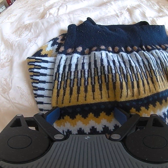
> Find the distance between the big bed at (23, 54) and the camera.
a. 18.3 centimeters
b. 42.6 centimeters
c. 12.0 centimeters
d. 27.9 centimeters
a
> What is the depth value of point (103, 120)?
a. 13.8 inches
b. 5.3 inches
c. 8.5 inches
b
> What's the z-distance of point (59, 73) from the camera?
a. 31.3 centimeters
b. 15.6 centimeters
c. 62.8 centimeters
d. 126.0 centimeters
b
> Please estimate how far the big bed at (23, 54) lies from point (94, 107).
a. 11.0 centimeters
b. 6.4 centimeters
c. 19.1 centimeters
c
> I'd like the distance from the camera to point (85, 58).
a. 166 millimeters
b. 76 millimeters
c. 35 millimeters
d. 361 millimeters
a
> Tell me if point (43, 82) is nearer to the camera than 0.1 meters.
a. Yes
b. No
b
